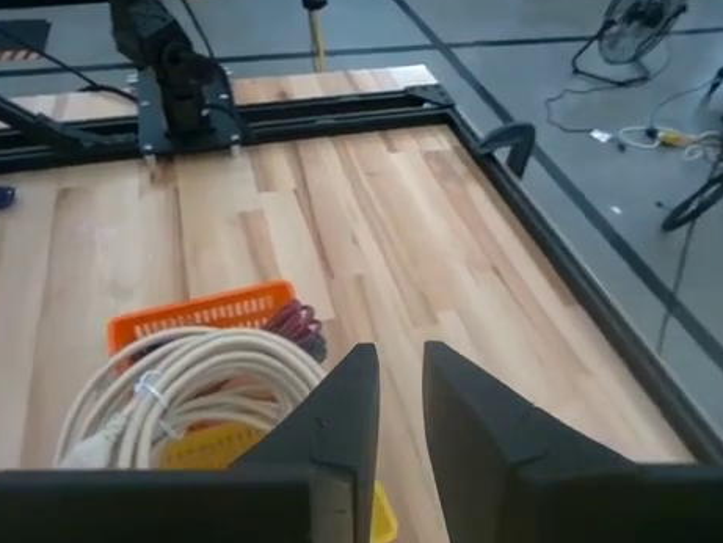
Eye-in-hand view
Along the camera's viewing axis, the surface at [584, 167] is 2.250 m out.
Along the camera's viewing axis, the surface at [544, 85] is 2.763 m out.
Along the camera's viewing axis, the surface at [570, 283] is 0.550 m out.
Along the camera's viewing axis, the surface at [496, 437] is 0.066 m out.
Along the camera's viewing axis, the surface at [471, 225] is 0.609 m out.
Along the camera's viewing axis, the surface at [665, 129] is 2.530 m out.
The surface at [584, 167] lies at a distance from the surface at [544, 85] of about 0.750 m.
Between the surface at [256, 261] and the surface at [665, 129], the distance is 2.658 m.
